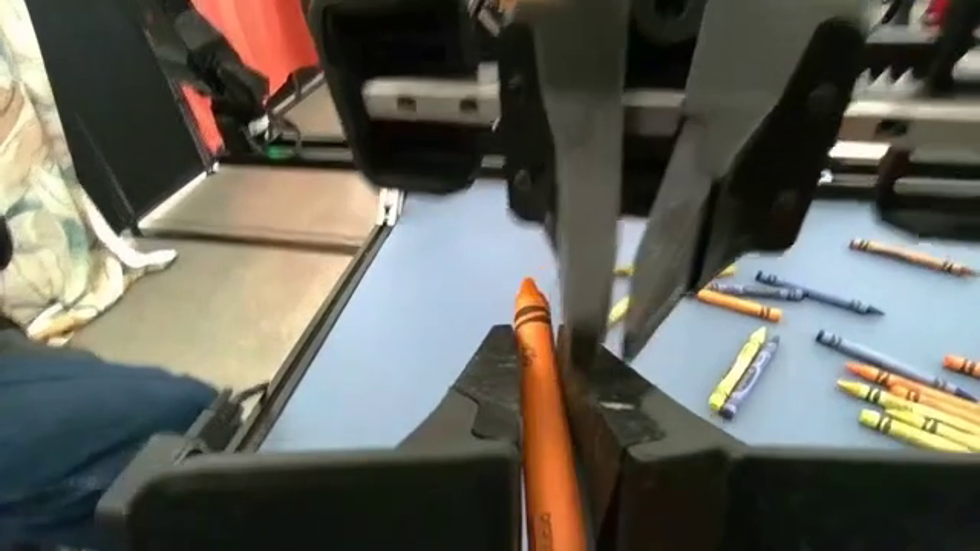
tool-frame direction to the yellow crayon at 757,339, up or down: Down.
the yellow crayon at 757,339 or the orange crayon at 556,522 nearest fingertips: The orange crayon.
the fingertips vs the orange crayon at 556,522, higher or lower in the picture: Higher.
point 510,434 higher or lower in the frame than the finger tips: Lower.
